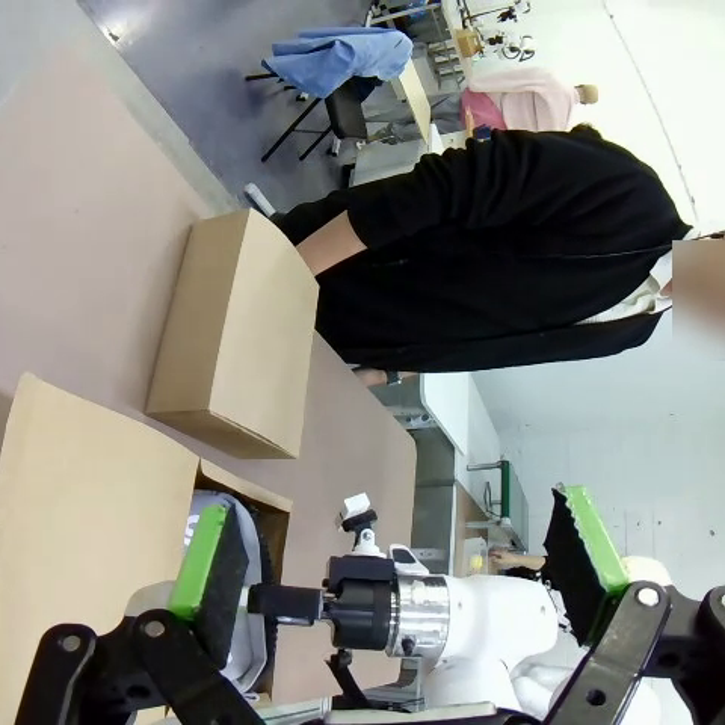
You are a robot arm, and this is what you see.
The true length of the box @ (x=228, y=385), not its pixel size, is 0.270 m.
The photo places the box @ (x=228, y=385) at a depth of 0.532 m.
